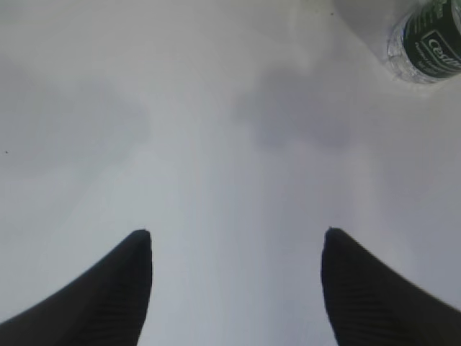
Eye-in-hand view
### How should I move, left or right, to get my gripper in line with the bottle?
Right.

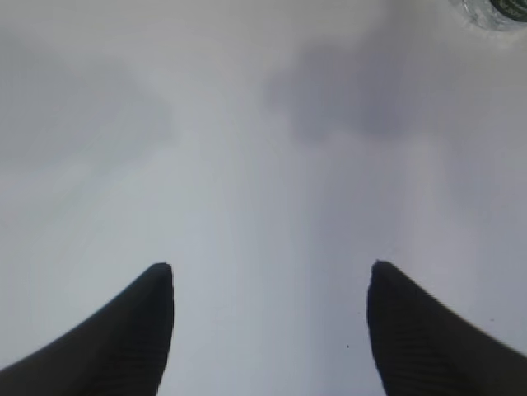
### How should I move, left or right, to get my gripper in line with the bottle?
Right.

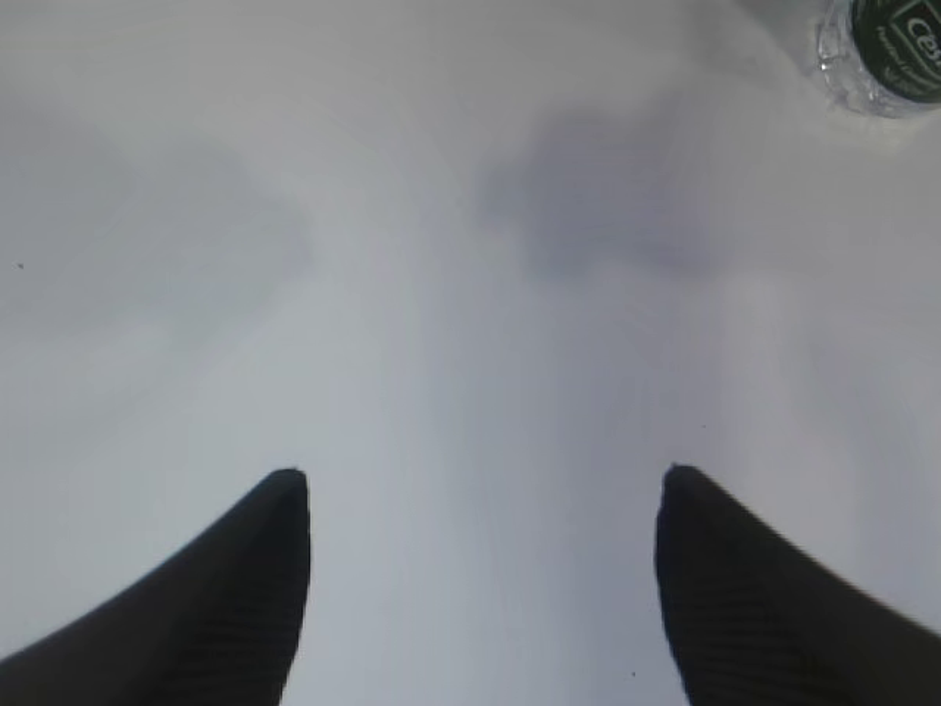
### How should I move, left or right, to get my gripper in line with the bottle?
Right.

